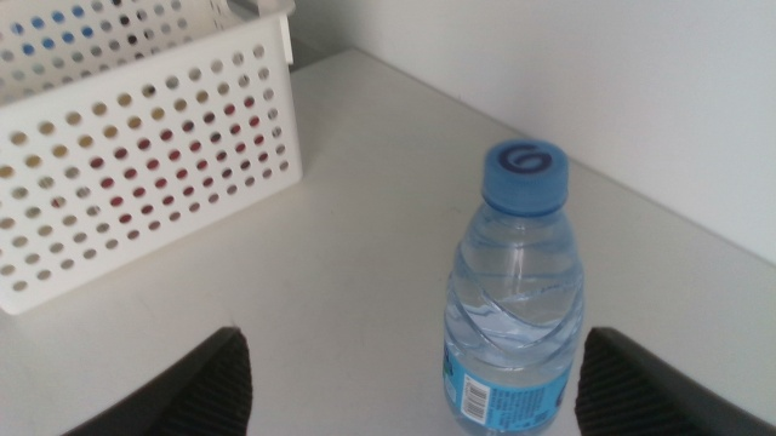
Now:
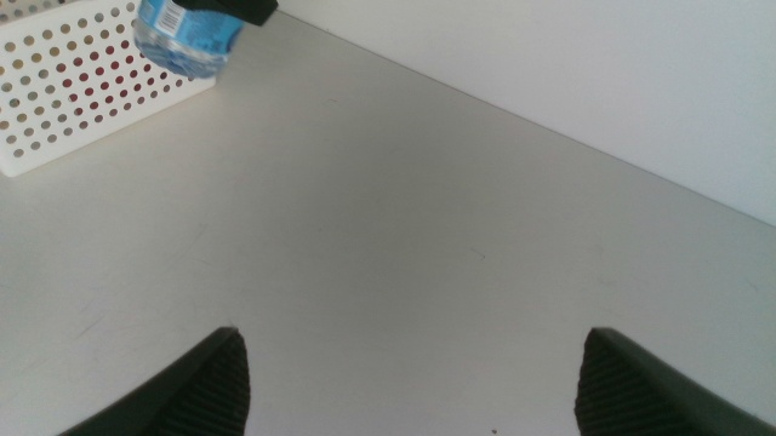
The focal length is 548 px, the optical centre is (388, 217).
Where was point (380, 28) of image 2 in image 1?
[534, 107]
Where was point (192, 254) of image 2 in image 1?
out of view
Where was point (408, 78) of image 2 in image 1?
[572, 180]
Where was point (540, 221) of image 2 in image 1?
out of view
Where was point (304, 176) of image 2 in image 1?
[404, 343]
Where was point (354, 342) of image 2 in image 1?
out of view
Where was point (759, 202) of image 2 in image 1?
out of view
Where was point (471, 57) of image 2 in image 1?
[678, 158]
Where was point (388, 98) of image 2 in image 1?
hidden
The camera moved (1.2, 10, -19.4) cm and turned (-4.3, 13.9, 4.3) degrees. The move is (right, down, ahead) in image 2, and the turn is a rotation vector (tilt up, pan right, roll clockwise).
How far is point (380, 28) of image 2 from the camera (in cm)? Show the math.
In image 1: (534, 107)
Lens distortion: small
Corrected for the turn = (534, 107) rotated by (4.3, -13.9, -4.3) degrees = (389, 62)
Parallax in y = 62 - 28 = 34 px
Pixels from centre = 62 - 217 = -155 px
Depth = (focal length · move down - pixels from centre · move ahead) / parallax = (548 · 10 - (-155) · (-19.4)) / 34 = (5480 - 3007) / 34 = 2473 / 34 = 72.7 cm
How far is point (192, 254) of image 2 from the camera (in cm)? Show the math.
In image 1: out of view, so can't triangulate
Depth ≈ 47.5 cm
